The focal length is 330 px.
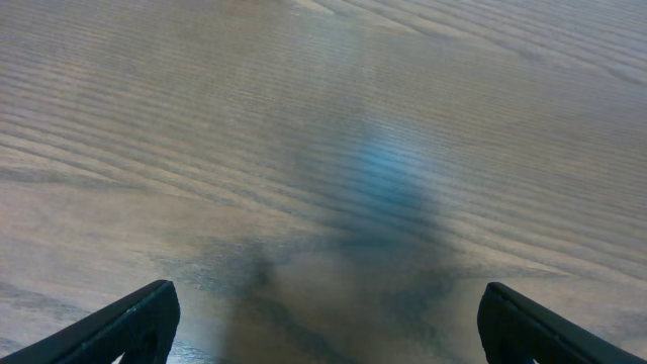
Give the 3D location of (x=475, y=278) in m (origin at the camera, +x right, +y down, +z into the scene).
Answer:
(0.085, 0.054, 0.184)

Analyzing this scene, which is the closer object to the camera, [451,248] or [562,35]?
[451,248]

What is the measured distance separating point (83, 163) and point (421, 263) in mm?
202

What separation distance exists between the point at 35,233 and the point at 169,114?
0.312 ft

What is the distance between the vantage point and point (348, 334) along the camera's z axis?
0.164 m

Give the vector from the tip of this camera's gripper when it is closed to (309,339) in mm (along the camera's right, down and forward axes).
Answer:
(-7, 43, 66)

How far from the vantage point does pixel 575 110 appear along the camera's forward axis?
0.830ft

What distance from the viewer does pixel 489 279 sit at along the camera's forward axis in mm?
185

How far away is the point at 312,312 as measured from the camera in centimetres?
16.7

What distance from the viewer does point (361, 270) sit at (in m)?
0.179

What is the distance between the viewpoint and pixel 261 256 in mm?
176

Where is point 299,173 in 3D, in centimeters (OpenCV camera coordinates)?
(-1.6, -0.6, 20.1)

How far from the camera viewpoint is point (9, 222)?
0.554 feet

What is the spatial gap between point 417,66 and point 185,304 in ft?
0.740

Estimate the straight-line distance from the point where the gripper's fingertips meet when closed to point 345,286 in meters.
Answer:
0.083

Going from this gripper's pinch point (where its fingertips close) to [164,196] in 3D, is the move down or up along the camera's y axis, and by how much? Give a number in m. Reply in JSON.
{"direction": "up", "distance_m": 0.026}

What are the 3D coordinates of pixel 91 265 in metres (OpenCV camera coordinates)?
(-0.118, 0.042, 0.164)

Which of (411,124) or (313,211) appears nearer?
(313,211)

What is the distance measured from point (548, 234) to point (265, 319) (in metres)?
0.176

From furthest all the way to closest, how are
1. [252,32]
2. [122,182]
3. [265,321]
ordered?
[252,32] → [122,182] → [265,321]

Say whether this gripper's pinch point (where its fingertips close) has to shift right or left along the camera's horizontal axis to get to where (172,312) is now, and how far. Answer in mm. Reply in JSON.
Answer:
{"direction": "left", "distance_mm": 43}

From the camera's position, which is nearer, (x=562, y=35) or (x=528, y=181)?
(x=528, y=181)

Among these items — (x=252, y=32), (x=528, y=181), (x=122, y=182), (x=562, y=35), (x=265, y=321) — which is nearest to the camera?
(x=265, y=321)

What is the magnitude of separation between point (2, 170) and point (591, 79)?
420 millimetres

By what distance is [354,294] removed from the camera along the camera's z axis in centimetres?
17.3

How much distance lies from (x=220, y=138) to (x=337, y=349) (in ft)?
0.455

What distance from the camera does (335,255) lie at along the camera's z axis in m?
0.181
